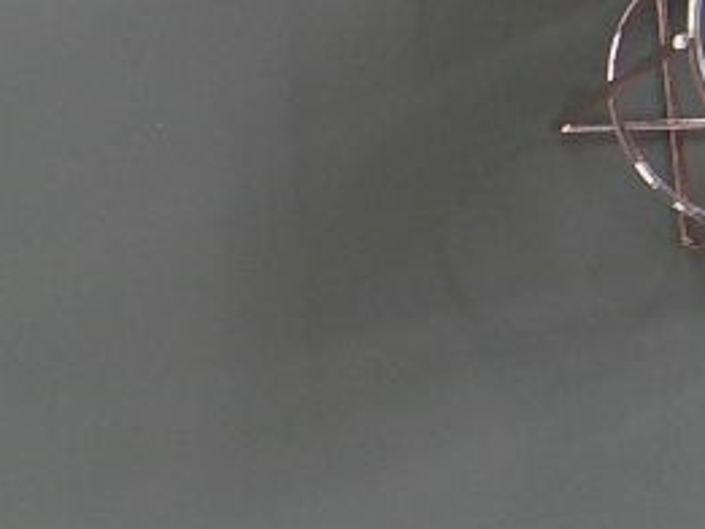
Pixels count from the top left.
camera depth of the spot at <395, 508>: 16.5 inches.
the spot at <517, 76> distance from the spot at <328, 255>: 3.6 inches.
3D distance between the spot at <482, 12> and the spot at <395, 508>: 6.7 inches.
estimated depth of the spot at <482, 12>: 17.3 inches.
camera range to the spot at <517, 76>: 17.3 inches.
